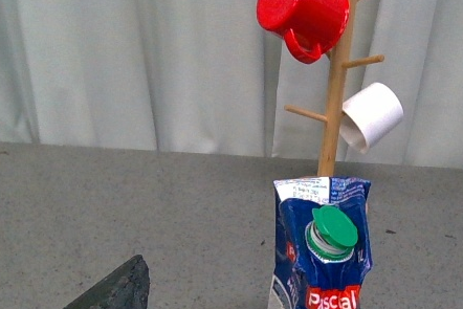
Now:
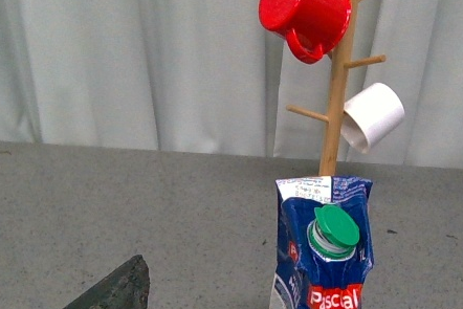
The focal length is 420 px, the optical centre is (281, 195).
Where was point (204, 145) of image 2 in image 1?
[203, 145]
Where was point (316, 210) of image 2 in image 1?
[314, 211]
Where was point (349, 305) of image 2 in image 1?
[347, 306]
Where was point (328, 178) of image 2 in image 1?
[326, 179]
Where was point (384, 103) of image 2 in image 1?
[383, 102]
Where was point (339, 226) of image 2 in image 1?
[338, 227]
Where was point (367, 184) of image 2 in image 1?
[365, 185]
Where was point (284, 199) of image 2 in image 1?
[282, 200]
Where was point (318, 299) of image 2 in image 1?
[317, 300]
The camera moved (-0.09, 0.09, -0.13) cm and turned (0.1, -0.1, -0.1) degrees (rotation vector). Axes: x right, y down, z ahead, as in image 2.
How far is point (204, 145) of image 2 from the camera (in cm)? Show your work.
In image 1: (203, 145)
Lens distortion: small
Corrected for the turn = (203, 145) rotated by (-0.1, 0.1, 0.1) degrees = (204, 146)
Parallax in y = 146 - 145 = 1 px, too small to triangulate
Depth by eye ≈ 71.4 cm
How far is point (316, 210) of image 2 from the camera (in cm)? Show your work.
In image 1: (314, 211)
Lens distortion: small
Corrected for the turn = (314, 211) rotated by (-0.1, 0.1, 0.1) degrees = (315, 212)
Parallax in y = 212 - 210 = 2 px, too small to triangulate
Depth by eye ≈ 25.7 cm
